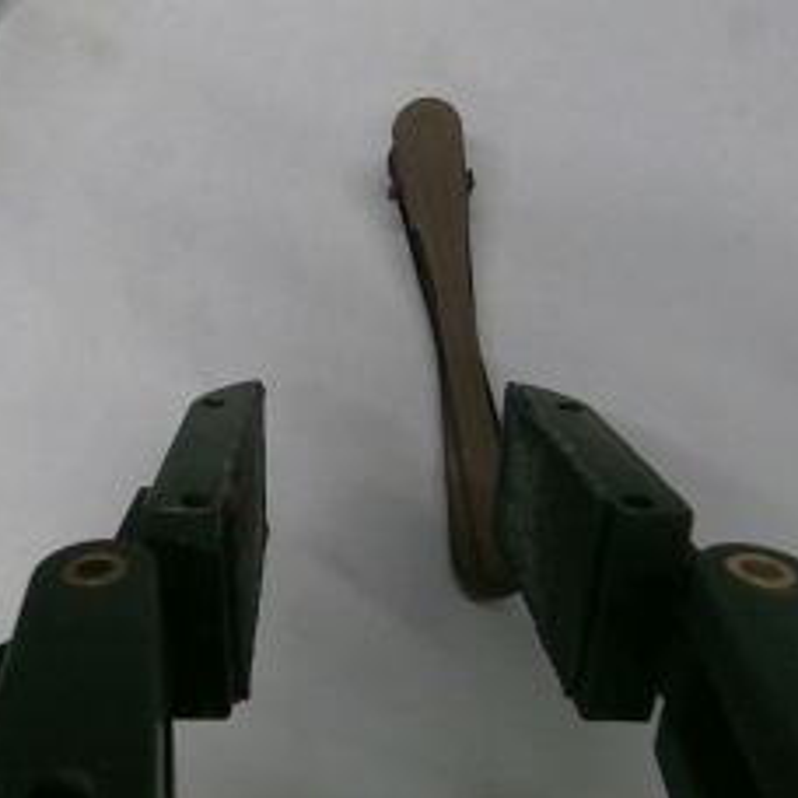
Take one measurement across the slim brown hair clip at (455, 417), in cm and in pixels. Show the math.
True size ≈ 8.4 cm
Opposite edges: (420, 99), (476, 600)
Size in the image = sqrt((476 - 420)^2 + (600 - 99)^2) = 504 px
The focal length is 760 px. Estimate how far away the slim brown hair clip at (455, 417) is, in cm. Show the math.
Distance = focal length * true size / size in the image = 760 * 8.4 / 504 = 12.7 cm
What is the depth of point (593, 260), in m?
0.133
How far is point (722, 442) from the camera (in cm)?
12.6
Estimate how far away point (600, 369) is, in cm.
12.9
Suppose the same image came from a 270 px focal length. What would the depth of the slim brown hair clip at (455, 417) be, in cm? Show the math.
Distance = focal length * true size / size in the image = 270 * 8.4 / 504 = 4.5 cm
